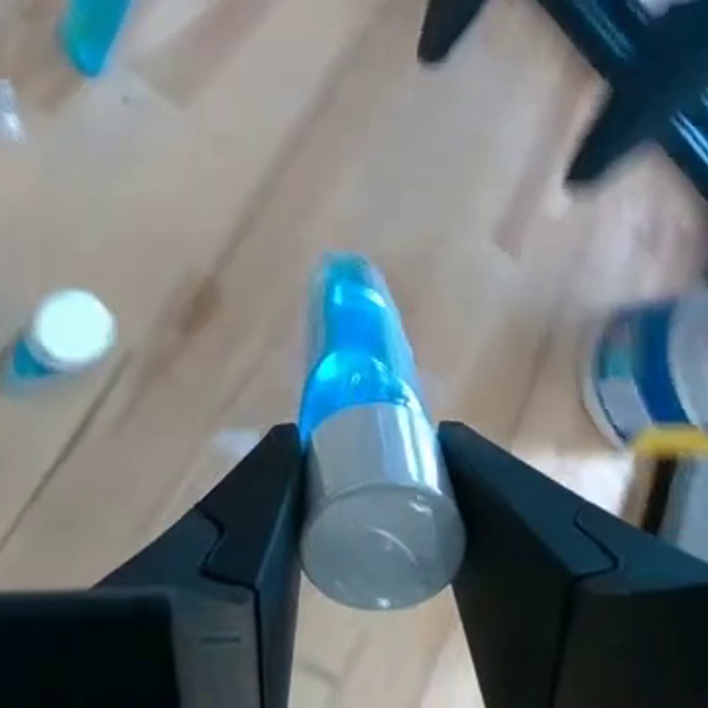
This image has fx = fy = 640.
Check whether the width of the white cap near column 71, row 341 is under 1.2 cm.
no

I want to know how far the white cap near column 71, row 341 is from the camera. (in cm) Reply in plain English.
From the viewpoint of this photo, the white cap near column 71, row 341 is 19.8 cm away.

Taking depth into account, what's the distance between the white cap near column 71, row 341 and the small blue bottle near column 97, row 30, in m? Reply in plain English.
The white cap near column 71, row 341 and the small blue bottle near column 97, row 30 are 0.180 m apart.

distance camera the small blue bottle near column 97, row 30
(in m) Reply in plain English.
The small blue bottle near column 97, row 30 is at a depth of 0.298 m.

